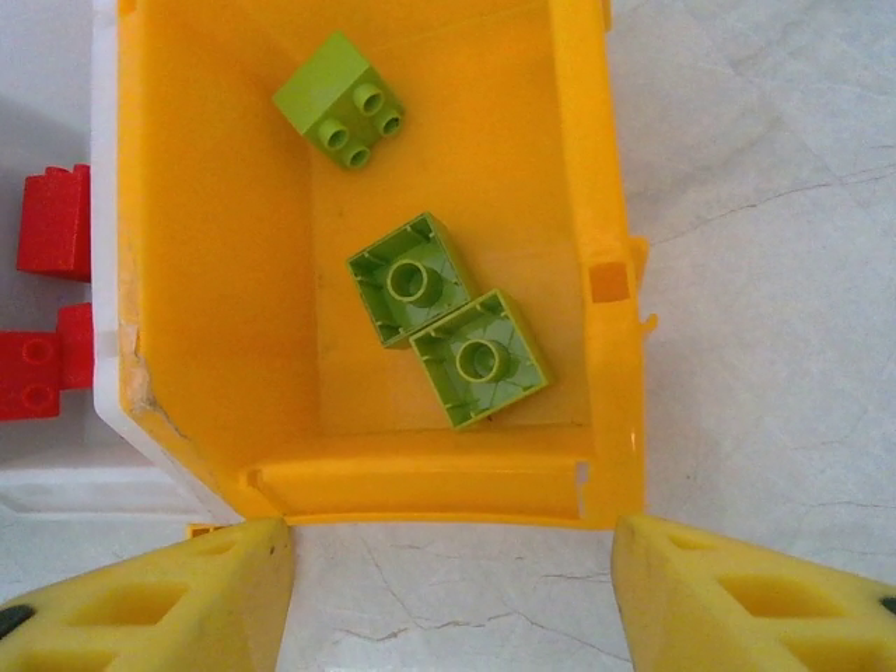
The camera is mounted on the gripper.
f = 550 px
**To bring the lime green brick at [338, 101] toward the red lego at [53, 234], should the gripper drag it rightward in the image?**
No

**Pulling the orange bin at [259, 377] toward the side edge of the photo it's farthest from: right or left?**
Right

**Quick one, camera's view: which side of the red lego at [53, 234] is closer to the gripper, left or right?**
Right

